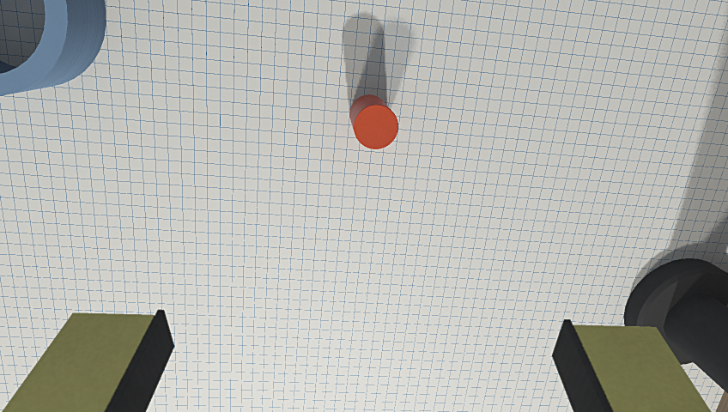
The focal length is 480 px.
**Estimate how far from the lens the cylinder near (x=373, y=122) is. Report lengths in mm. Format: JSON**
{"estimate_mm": 282}

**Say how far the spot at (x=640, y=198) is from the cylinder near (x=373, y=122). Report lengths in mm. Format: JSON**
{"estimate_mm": 227}

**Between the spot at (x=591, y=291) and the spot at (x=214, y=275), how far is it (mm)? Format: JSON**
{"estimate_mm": 299}

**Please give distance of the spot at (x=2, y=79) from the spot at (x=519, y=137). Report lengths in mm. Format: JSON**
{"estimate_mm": 319}

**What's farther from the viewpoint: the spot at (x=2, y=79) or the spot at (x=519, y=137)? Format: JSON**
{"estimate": "spot at (x=519, y=137)"}

